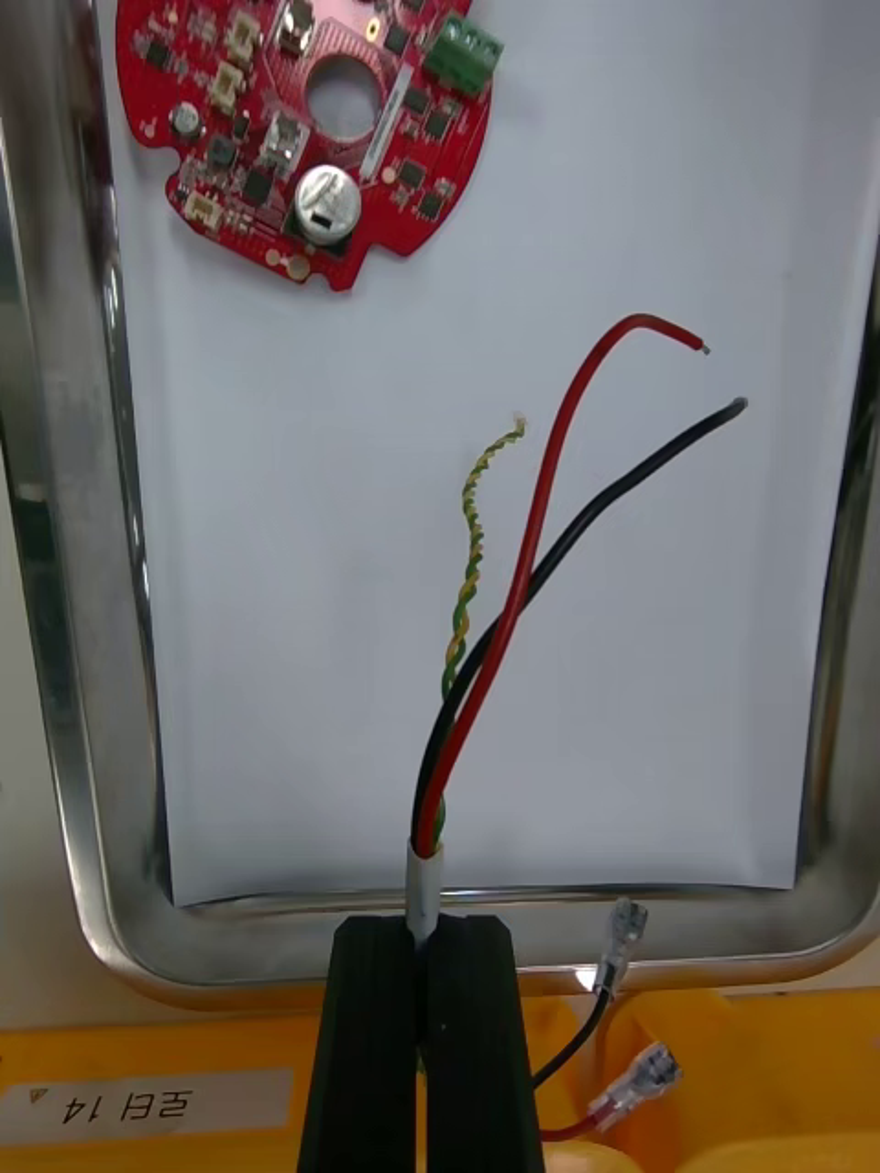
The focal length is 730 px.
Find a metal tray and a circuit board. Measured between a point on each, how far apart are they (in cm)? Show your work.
Metal tray: at (65, 393), depth ≈ 18.2 cm
Circuit board: at (233, 99), depth ≈ 17.2 cm
Offset in the image plane ≈ 8.2 cm
Depth offset = 18.2 − 17.2 = 1.0 cm
Straight-line distance = √(offset in the image plane² + depth offset²) = √(8.2² + 1.0²) = 8.3 cm
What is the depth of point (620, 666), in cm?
23.2
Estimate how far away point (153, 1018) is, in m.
0.259
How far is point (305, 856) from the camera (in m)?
0.242
